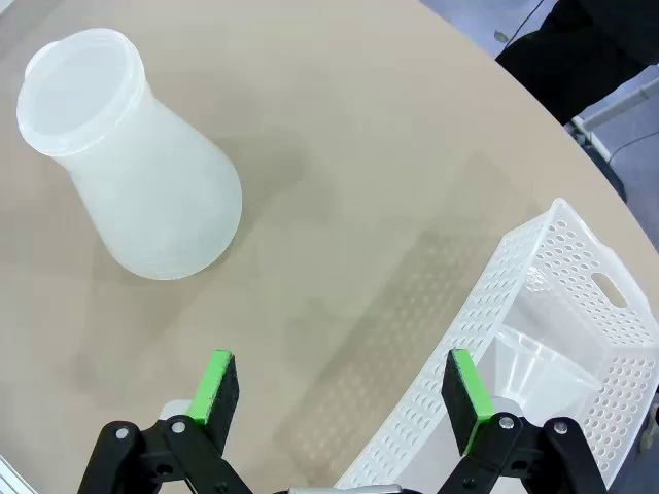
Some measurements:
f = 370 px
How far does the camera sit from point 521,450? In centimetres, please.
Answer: 8.8cm
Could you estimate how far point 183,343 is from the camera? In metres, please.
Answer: 0.244m
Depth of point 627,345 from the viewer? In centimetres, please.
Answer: 29.2cm
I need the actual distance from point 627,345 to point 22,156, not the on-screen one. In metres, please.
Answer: 0.604m
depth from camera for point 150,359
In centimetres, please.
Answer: 23.8cm
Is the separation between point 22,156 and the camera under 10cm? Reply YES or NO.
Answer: NO
